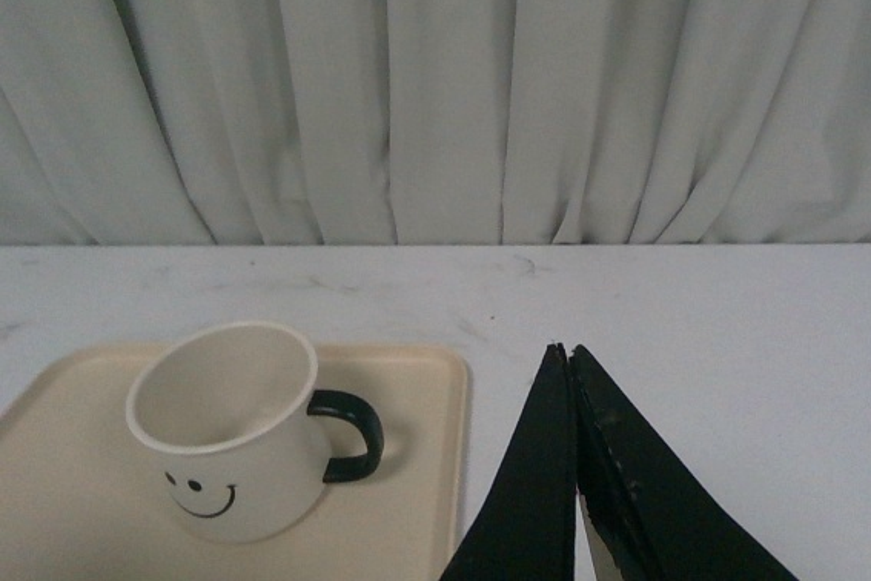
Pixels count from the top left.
With col = 1 - int(2 * x / width), which index would the mug near 254,435 get, column 1 or column 0? Column 1.
To centre the mug near 254,435, which direction would be productive to pan, left or right? Left.
